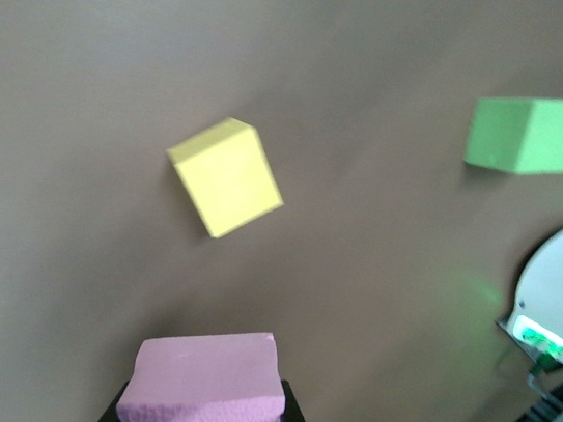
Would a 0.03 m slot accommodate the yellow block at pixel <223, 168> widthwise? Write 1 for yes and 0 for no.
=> 0
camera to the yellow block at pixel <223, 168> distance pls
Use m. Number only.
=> 0.283
